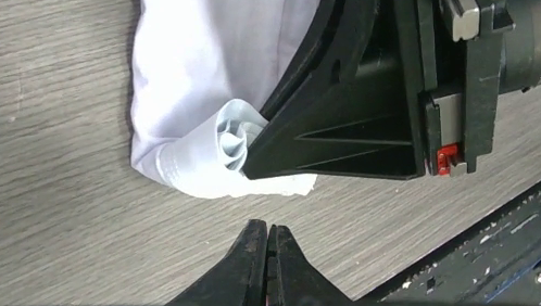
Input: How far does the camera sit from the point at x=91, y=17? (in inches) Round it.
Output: 8 inches
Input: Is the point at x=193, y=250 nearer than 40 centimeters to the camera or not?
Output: yes
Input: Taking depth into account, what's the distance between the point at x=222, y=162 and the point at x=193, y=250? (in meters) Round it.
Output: 0.06 meters
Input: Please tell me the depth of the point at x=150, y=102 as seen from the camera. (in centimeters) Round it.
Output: 20 centimeters
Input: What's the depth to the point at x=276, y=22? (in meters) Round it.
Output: 0.24 meters
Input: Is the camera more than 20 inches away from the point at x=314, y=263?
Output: no
